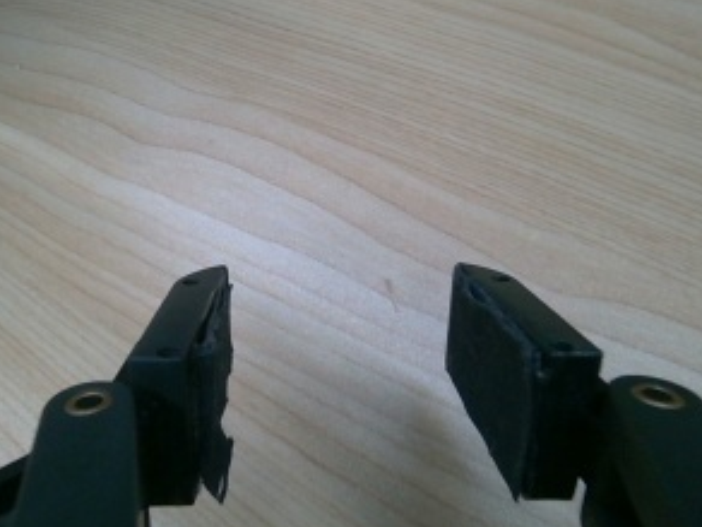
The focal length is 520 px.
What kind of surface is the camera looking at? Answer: A light wood-grain surface
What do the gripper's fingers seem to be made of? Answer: They look like black plastic, possibly with a rubbery lining on the inner faces.
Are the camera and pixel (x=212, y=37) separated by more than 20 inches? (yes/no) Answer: no
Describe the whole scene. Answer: Two black gripper fingers reach in from the lower left and lower right, with an open gap between them. Behind them is a pale surface with a wavy wood-grain pattern, and there are no objects lying on it apart from a small faint mark.
